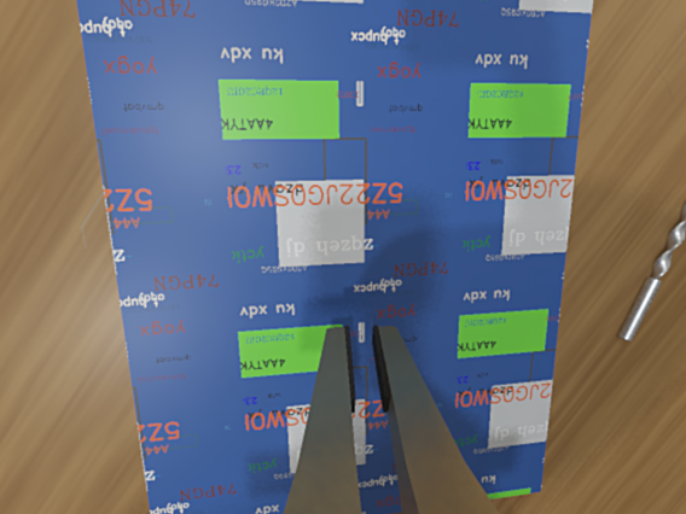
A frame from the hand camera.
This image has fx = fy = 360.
(1) For this image, determine the depth of pixel (27, 348).
[A] 5.6 centimetres
[B] 8.5 centimetres
[C] 13.0 centimetres
[D] 3.6 centimetres
Solution: [C]
(2) I'm wondering how far pixel (118, 50) is from pixel (82, 145).
[A] 2.3 centimetres
[B] 8.2 centimetres
[C] 4.4 centimetres
Solution: [C]
(3) What's the as-the-crow-flies distance from the book at (332, 212) to pixel (27, 348)?
[A] 12.6 centimetres
[B] 23.8 centimetres
Solution: [A]
(4) Okay, pixel (118, 50) versus pixel (436, 472): which one's closer to the camera?
[A] pixel (436, 472)
[B] pixel (118, 50)
Solution: [A]
(5) Which is closer to where the photo was taken from, the book at (332, 212) or pixel (579, 374)?
[A] the book at (332, 212)
[B] pixel (579, 374)
Solution: [A]
(6) What's the distance from my viewpoint to pixel (0, 368)?
[A] 20.5 centimetres
[B] 13.0 centimetres
[C] 32.2 centimetres
[D] 8.3 centimetres
Solution: [B]
